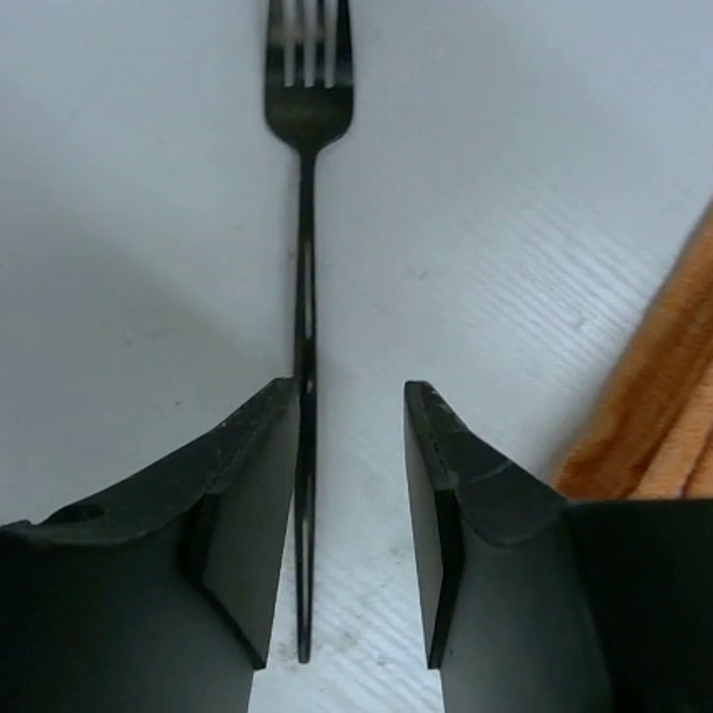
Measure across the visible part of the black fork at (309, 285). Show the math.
Physical span ~ 19.1 cm
Endpoints: (309, 22), (309, 658)
Span in pixels = 658 - 22 = 636 px
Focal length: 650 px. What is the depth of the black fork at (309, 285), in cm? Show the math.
Depth = focal length * physical span / span in pixels = 650 * 19.1 / 636 = 19.5 cm
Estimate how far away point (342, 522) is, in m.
0.198
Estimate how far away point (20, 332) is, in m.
0.192
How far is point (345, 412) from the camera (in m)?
0.197
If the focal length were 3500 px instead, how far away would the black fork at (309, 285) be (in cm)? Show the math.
Depth = focal length * physical span / span in pixels = 3500 * 19.1 / 636 = 105.1 cm
